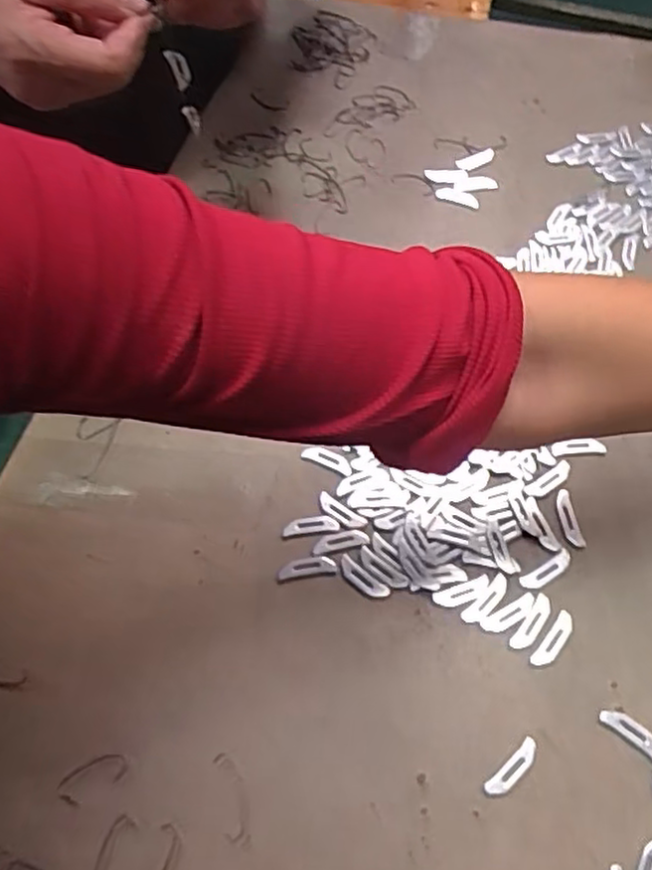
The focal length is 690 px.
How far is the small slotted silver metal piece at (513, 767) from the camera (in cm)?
36.7
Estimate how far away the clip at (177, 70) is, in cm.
43.1
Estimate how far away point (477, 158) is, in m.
0.580
